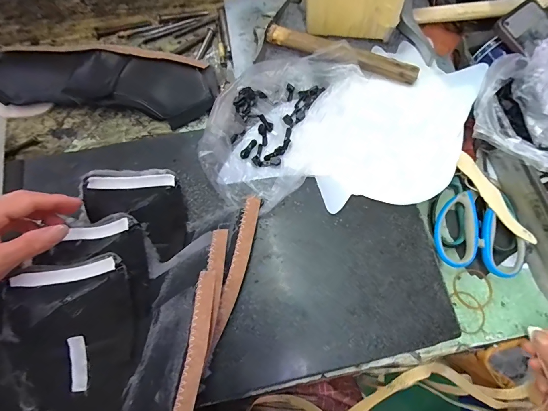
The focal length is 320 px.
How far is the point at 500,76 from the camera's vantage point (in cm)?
33.3

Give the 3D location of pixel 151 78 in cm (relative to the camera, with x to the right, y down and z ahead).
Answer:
(-16.8, -17.5, 44.6)

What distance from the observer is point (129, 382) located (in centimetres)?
28.7

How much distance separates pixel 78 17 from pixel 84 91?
0.424ft

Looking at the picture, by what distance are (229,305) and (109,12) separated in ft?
1.514

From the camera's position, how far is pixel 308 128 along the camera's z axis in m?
0.356

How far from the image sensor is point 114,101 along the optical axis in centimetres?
45.0

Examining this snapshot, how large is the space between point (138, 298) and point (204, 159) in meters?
0.161

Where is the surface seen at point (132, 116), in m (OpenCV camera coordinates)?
(-0.198, -0.125, 0.457)

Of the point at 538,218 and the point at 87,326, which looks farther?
the point at 538,218

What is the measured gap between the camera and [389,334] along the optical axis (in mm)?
327

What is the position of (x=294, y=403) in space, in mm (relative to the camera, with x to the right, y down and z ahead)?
(26, 241, 385)

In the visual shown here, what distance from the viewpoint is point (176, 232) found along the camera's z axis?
359 mm

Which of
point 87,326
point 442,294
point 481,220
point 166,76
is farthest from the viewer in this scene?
point 166,76

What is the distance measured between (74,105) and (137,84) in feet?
0.324

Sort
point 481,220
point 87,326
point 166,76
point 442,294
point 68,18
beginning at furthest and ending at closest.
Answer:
point 68,18, point 166,76, point 481,220, point 442,294, point 87,326

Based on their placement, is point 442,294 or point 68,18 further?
point 68,18

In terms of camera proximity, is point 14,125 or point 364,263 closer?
point 364,263

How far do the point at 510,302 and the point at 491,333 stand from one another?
45 mm

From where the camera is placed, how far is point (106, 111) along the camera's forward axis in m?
0.458

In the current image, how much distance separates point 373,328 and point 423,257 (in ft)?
0.323

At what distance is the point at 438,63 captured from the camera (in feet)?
1.389

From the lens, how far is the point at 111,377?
0.962 feet
